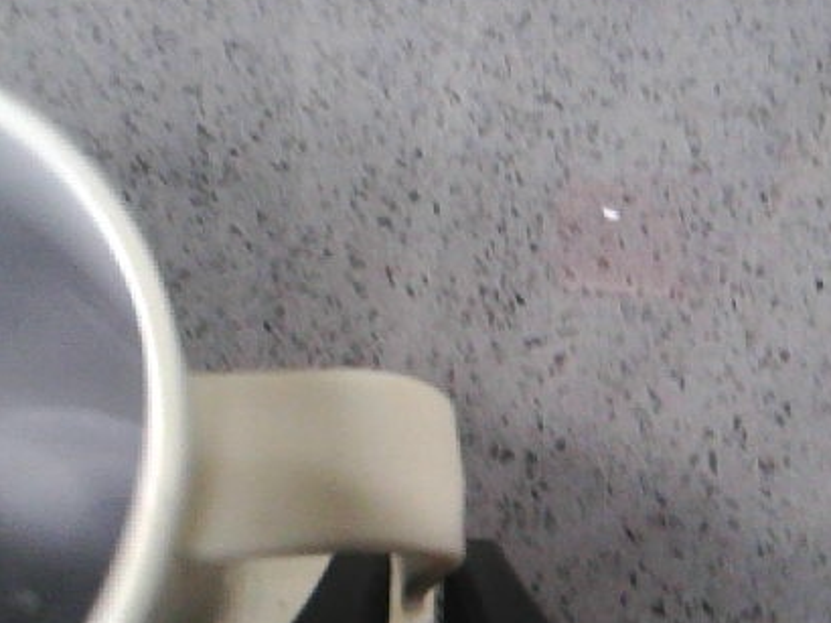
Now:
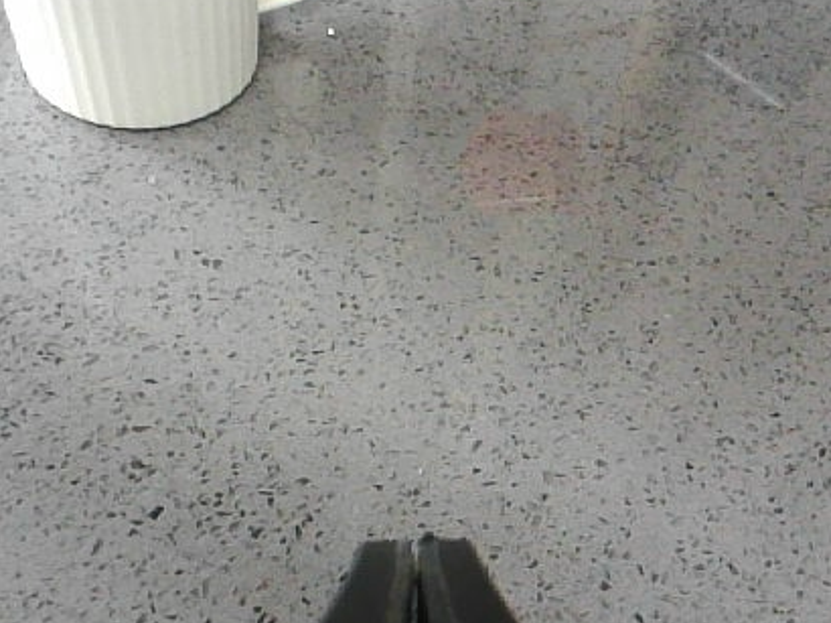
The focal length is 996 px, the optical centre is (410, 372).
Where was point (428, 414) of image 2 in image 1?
out of view
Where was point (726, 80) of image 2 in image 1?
out of view
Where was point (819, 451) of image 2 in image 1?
out of view
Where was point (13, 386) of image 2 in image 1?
out of view
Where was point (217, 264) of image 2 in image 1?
out of view
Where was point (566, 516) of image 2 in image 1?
out of view
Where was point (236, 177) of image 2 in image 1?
out of view
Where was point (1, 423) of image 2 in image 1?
out of view
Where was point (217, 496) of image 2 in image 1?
out of view
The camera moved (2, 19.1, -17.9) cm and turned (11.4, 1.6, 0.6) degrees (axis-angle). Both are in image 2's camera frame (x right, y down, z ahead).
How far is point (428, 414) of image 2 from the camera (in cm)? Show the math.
Match in image 1: out of view, so can't triangulate
Estimated depth ≈ 25.6 cm
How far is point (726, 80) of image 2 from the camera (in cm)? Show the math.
Match in image 1: out of view, so can't triangulate
Estimated depth ≈ 35.8 cm
